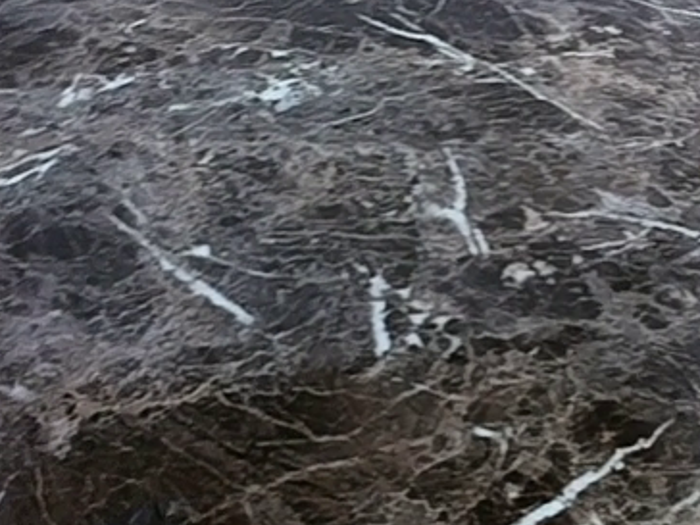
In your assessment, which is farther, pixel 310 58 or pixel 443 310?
pixel 310 58

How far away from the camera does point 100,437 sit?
0.761ft

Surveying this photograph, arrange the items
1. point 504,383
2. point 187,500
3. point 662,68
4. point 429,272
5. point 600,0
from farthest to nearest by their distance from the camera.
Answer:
point 600,0 → point 662,68 → point 429,272 → point 504,383 → point 187,500

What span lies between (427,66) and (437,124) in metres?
0.05

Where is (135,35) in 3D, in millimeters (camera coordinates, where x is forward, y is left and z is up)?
(366, 131, 132)

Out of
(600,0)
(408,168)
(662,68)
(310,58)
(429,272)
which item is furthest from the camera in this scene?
(600,0)

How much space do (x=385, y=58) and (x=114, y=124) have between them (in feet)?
0.54

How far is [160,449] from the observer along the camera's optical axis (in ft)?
0.77

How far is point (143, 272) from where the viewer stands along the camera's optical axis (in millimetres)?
276

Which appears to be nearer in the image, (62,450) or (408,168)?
(62,450)

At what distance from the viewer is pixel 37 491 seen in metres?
0.22

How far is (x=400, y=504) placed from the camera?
0.23 meters

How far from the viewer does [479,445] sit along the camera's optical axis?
24.9cm

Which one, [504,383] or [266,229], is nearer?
[504,383]

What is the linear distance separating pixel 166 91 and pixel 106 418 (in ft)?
0.60

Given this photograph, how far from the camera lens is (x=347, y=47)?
15.09 inches

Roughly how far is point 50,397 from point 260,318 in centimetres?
9.2

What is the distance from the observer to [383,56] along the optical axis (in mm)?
382

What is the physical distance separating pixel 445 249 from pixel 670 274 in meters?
0.12

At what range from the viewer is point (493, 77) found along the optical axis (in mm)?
385

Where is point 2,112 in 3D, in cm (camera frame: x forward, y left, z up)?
(31.7, 18.9, 7.5)

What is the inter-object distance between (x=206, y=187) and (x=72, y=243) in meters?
0.07

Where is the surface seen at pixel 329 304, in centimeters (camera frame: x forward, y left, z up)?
(27.9, 0.9, -1.8)
